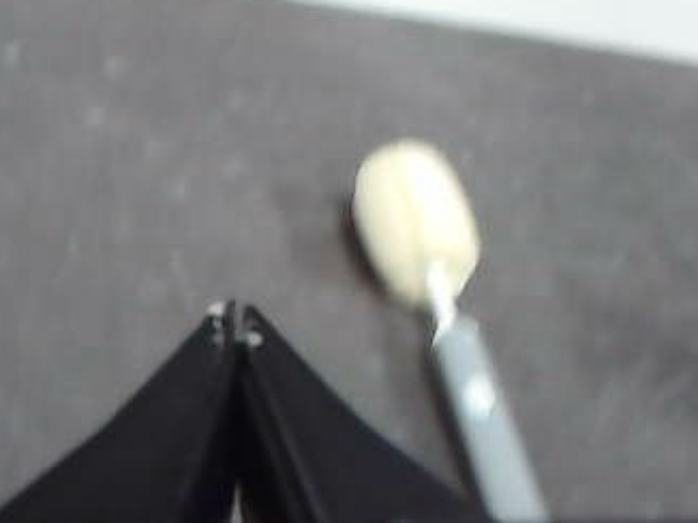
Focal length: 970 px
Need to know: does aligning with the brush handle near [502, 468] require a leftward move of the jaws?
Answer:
Nope.
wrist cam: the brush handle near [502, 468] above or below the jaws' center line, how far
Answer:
Estimate: 16.5cm down.
